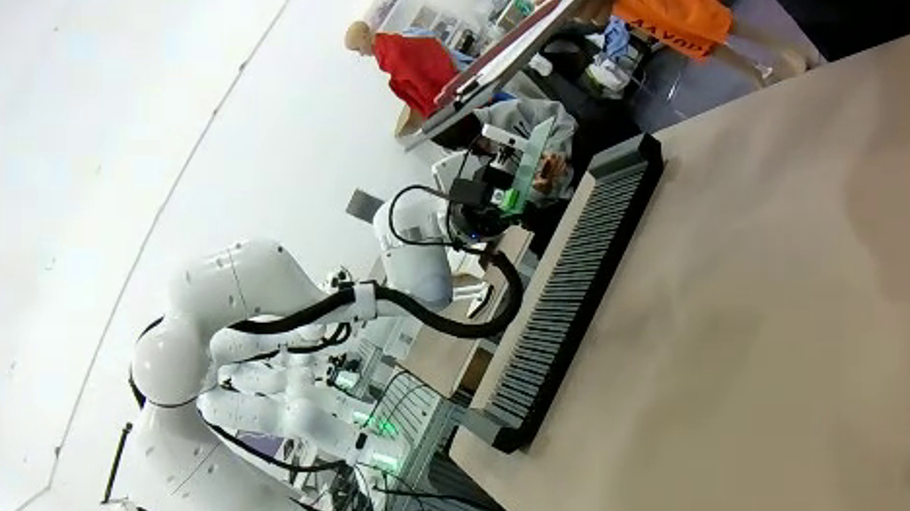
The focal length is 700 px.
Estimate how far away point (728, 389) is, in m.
0.588
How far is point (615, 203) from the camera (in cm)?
98.4
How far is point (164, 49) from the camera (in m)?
4.433
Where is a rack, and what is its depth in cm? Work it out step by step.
Position in the image: (564, 294)
Edge pixels: (491, 444), (640, 136)
Span in the image = √((640 − 491)² + (444 − 136)²) = 342 px
Real span ≈ 47.9 cm
Depth = focal length × real span / span in the image = 700 × 47.9 / 342 = 98.0 cm
